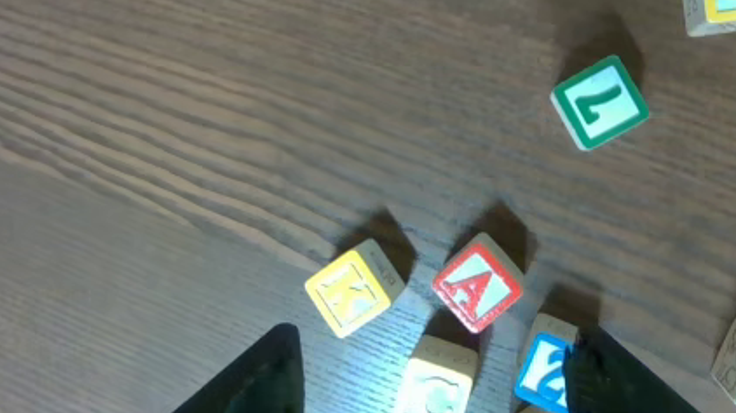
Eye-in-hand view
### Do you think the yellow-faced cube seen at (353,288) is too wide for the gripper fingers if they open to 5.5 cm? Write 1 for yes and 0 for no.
0

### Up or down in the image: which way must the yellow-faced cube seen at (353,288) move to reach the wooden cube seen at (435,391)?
Down

